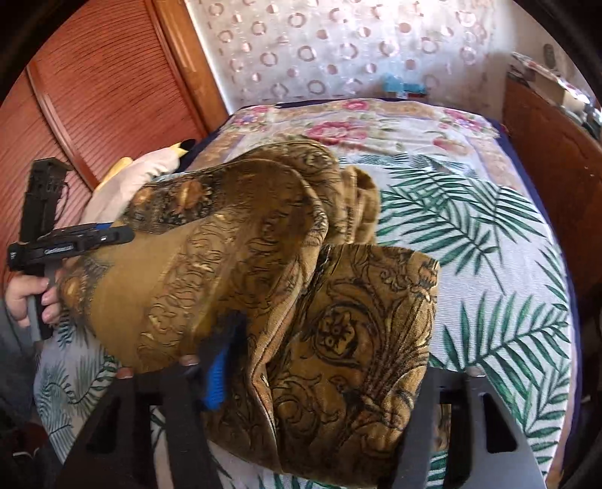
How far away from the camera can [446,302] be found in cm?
16.1

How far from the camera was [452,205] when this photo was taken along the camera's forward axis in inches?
8.24

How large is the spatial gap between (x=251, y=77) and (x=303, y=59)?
1.611 ft

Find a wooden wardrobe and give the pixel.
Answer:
(94,94)

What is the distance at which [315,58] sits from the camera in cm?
130.3

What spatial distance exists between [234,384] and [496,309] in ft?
0.662

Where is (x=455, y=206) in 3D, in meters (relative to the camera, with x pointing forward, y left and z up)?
(0.208, -0.171, 0.058)

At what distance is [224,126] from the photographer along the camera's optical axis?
1.143 m

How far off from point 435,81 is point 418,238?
184.5cm

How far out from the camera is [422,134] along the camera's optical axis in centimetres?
76.9

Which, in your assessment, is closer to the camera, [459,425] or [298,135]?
[459,425]

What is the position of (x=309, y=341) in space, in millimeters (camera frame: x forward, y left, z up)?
(94, -5, -33)

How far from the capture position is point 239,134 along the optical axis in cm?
103.0

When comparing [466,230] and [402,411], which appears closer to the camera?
[402,411]

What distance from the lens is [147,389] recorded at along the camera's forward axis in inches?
2.42

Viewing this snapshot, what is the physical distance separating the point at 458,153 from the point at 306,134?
625 millimetres

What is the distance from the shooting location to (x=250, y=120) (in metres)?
1.099

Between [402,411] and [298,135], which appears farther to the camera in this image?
[298,135]
